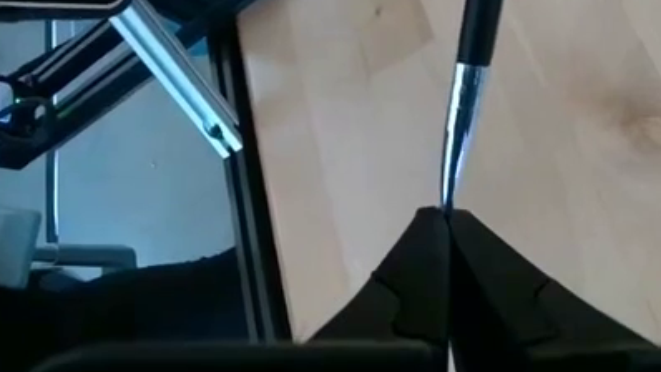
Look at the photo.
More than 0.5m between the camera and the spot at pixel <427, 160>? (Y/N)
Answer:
N
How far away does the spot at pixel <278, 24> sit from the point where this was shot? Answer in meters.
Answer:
0.380m
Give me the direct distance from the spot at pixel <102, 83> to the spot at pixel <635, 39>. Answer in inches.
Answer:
16.1in
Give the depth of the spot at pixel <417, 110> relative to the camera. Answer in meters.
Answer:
0.297m
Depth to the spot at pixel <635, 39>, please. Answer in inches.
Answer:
9.1in
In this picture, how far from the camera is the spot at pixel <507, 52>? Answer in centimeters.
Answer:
26.9cm
